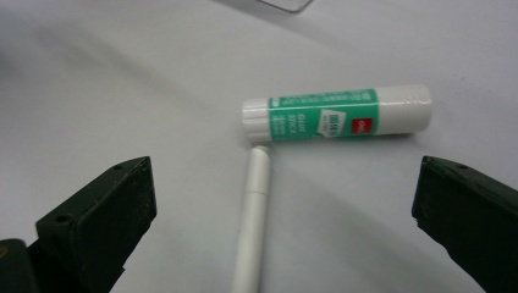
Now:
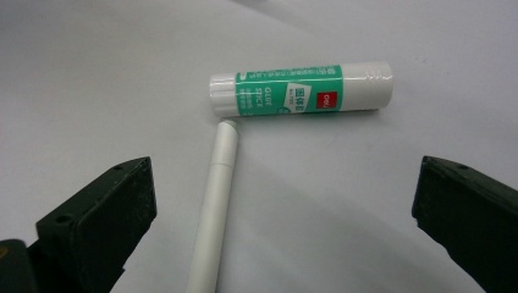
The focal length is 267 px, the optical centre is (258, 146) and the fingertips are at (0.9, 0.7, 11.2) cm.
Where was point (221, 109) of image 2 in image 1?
[254, 135]
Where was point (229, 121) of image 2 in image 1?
[261, 147]
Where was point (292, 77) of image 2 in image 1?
[326, 103]
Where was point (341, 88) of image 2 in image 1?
[377, 114]
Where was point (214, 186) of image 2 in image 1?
[251, 214]
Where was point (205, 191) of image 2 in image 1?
[242, 219]
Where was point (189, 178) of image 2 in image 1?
[224, 204]
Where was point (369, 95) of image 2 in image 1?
[406, 120]
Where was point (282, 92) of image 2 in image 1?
[316, 118]
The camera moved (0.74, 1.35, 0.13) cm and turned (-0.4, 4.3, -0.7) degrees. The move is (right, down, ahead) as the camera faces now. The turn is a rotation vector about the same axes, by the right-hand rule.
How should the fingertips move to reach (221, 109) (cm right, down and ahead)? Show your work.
Match in image 1: (254, 135)
Lens distortion: small
With the camera's turn undone = (254, 135) rotated by (0.4, -4.3, 0.7) degrees = (234, 133)
Shift in y = 133 - 109 = 24 px
Pixels from centre = 133 - 146 = -13 px
Depth = (focal length × move down - pixels from centre × move ahead) / shift = (267 × 1.35 - (-13) × 0.13) / 24 = (360.45 - (-1.69)) / 24 = 362.14 / 24 = 15.1 cm
Right of the camera = (x - centre x) × depth / focal length = (221 - 258) × 15.1 / 267 = -2.1 cm
Down from the camera = (y - centre y) × depth / focal length = (109 - 146) × 15.1 / 267 = -2.1 cm
Offset = (right, down, depth) - fingertips = (-2.1, -2.1, 15.1) - (0.9, 0.7, 11.2) = (-3.0, -2.8, 3.9) cm
Between the fingers? no
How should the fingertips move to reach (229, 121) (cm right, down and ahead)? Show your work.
Match in image 1: (261, 147)
Lens distortion: small
With the camera's turn undone = (261, 147) rotated by (0.4, -4.3, 0.7) degrees = (241, 145)
Shift in y = 145 - 121 = 24 px
Pixels from centre = 145 - 146 = -1 px
Depth = (focal length × move down - pixels from centre × move ahead) / shift = (267 × 1.35 - (-1) × 0.13) / 24 = (360.45 - (-0.13)) / 24 = 360.58 / 24 = 15.0 cm
Right of the camera = (x - centre x) × depth / focal length = (229 - 258) × 15.0 / 267 = -1.6 cm
Down from the camera = (y - centre y) × depth / focal length = (121 - 146) × 15.0 / 267 = -1.4 cm
Offset = (right, down, depth) - fingertips = (-1.6, -1.4, 15.0) - (0.9, 0.7, 11.2) = (-2.5, -2.1, 3.8) cm
Between the fingers? no
